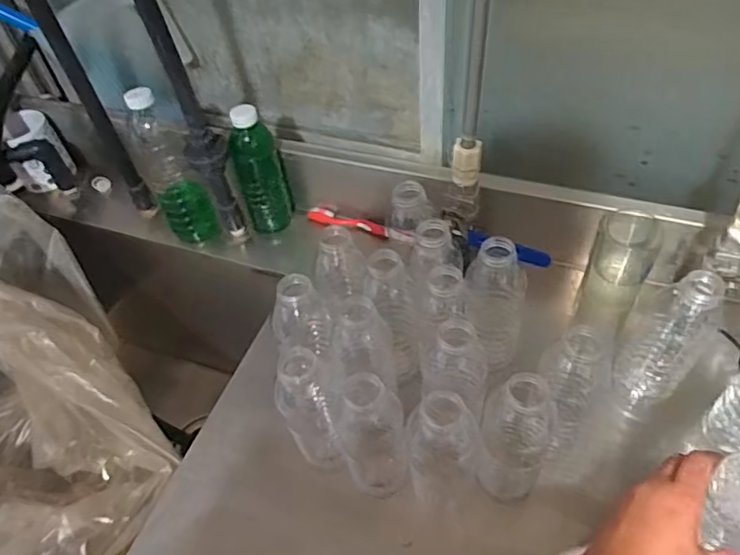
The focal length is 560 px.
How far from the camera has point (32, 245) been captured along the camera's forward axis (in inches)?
30.85

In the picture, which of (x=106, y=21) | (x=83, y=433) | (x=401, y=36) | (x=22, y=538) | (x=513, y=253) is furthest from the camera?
(x=106, y=21)

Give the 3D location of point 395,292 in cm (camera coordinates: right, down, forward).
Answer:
(2.3, 1.4, 51.6)

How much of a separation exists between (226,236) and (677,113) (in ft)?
1.89

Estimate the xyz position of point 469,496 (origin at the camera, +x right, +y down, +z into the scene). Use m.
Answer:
(0.093, 0.204, 0.527)

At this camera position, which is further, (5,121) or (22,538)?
(5,121)

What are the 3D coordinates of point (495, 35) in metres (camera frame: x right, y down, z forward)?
(0.140, -0.270, 0.627)

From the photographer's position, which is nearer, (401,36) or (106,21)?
(401,36)

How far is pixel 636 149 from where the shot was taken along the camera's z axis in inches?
26.05

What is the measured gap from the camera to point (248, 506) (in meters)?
0.58

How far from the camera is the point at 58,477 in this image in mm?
645

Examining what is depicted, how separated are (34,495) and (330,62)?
2.039 ft

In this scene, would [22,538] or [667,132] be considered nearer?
[22,538]

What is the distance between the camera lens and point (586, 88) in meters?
0.65

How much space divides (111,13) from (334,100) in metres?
0.32

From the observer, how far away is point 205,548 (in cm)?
56.0

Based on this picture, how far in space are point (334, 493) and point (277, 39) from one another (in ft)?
1.97

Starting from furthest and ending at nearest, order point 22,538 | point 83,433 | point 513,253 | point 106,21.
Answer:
point 106,21
point 83,433
point 22,538
point 513,253

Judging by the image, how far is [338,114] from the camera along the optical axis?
820 millimetres

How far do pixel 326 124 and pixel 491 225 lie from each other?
293mm

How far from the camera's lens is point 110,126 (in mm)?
734

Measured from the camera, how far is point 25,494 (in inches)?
23.41

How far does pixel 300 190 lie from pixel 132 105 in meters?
0.25
